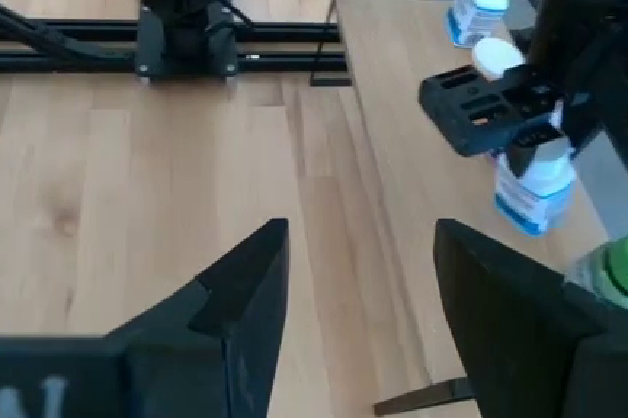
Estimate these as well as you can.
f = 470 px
How much up-down offset separates the white bottle at column 480, row 2 from the TCP's approach line in the tool frame, in centimetres? Answer: Up by 4.0 centimetres.
Before grasping the leg at column 451, row 391, should you move the gripper right? Answer: Yep.
How far up or down in the gripper frame must the TCP shift to be aligned with the leg at column 451, row 391, in centimetres? Answer: Down by 18.3 centimetres.
How far should I advance the hand so its fingertips are level with the leg at column 451, row 391, in centimetres? Answer: 12.7 centimetres.
Distance from the jaw tips to the white bottle at column 480, row 2 along the approach axis, in centimetres? Answer: 40.2 centimetres.
Say whether the arm needs to shift left or right to align with the white bottle at column 480, row 2. Answer: Right.
